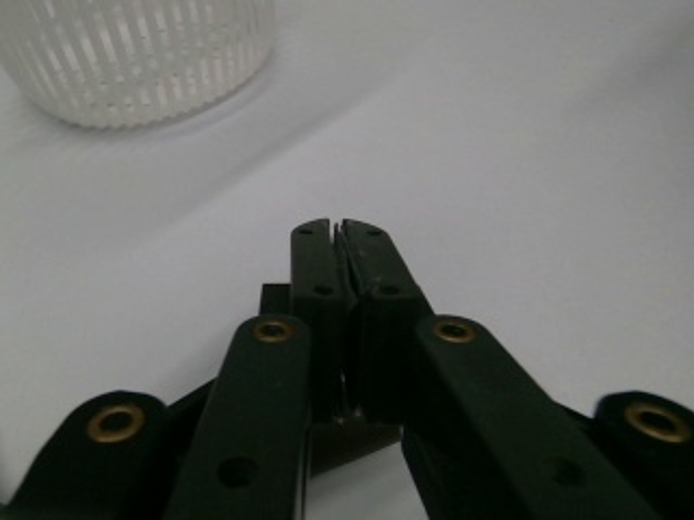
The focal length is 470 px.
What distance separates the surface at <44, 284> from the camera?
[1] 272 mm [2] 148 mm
2
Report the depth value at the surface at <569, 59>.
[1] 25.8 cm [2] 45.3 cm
1
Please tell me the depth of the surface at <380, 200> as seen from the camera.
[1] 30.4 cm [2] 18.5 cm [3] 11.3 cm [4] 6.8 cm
2
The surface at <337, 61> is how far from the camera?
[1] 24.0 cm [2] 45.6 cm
1
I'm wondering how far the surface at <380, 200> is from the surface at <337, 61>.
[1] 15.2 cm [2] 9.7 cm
2
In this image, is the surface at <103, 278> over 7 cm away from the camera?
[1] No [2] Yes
2
